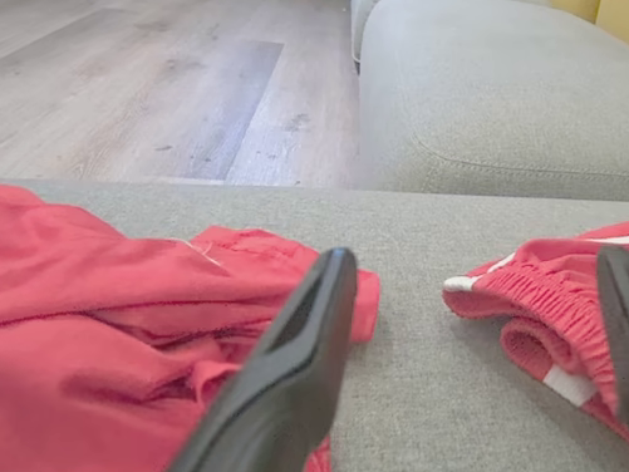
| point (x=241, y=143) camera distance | 58 inches. |
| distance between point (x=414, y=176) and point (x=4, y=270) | 18 inches. |
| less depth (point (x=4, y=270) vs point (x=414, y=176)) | Point (x=4, y=270). |
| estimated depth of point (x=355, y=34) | 72 inches. |
